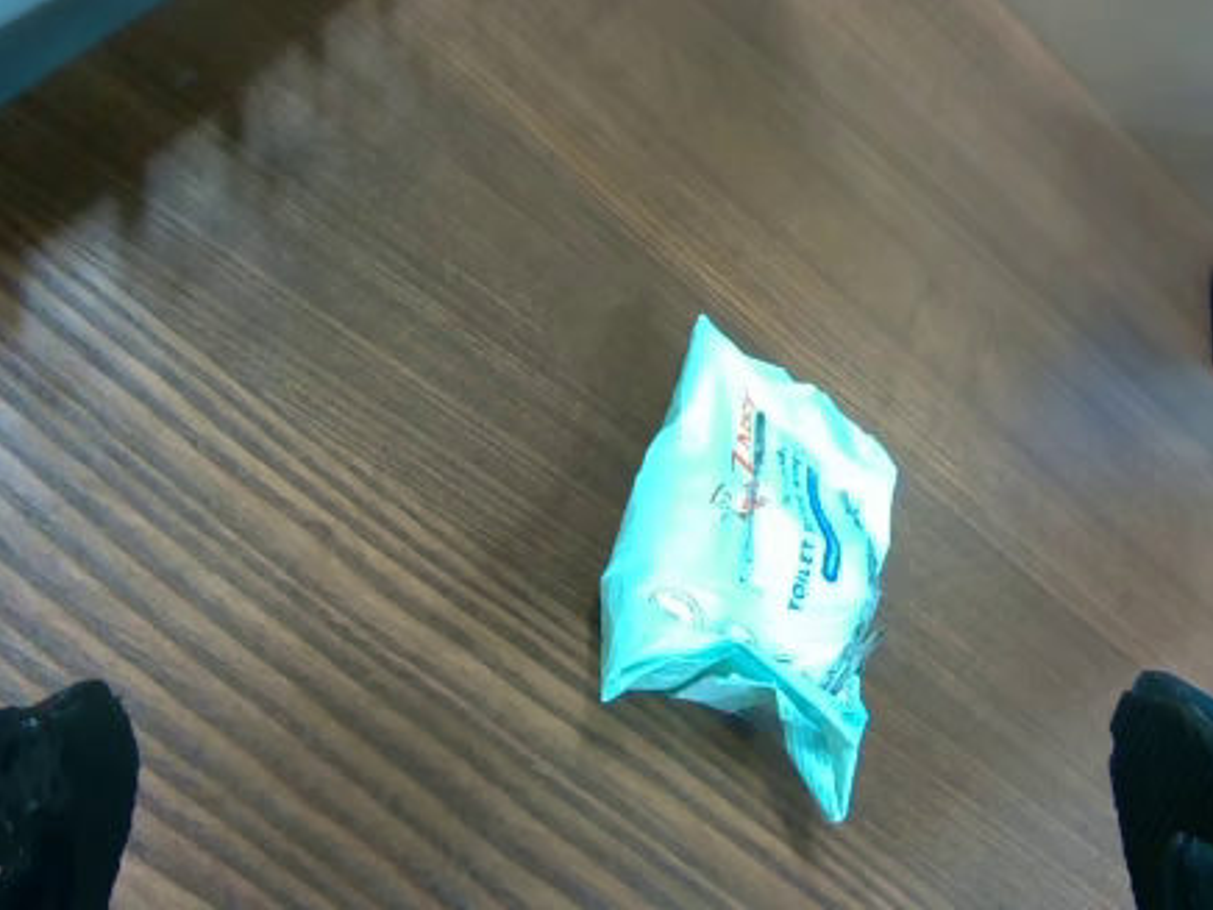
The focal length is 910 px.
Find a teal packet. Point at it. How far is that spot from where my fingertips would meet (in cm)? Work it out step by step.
Where the fingertips would meet: pixel (637, 731), depth ≈ 9.5 cm
Teal packet: pixel (738, 585), depth ≈ 21.1 cm
Ahead = object depth - fingertip depth = 21.1 - 9.5 = 11.6 cm
Right of the fingertips ≈ 2.2 cm
Down from the fingertips ≈ 0.7 cm
Total distance = √(ahead² + right² + down²) = √(11.6² + 2.2² + 0.7²) = 11.8 cm
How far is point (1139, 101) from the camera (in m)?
0.569
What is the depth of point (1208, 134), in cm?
56.7
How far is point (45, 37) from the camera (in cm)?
18.1
